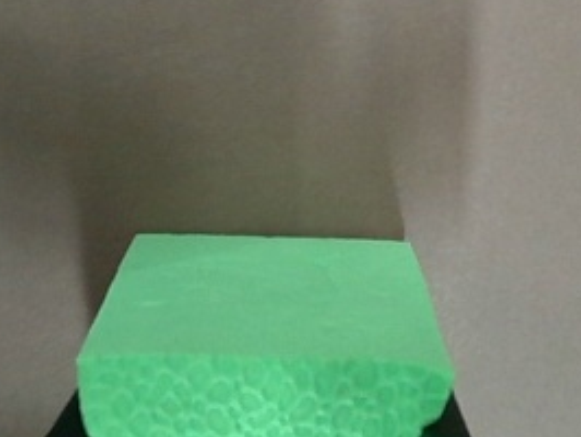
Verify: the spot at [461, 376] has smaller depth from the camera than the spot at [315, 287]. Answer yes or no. No.
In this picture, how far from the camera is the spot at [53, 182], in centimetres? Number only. 18.3
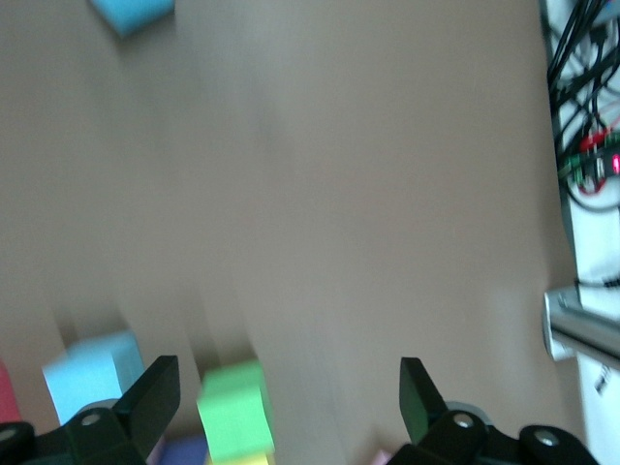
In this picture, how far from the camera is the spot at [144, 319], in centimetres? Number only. 38.7
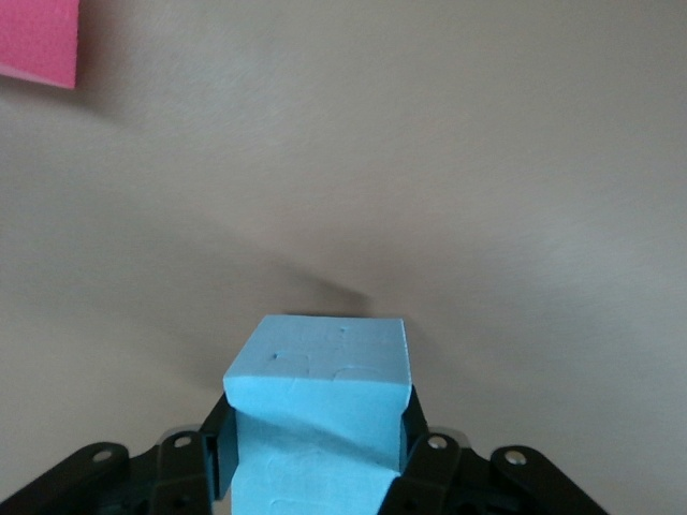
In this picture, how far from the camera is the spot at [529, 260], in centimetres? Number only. 20.2
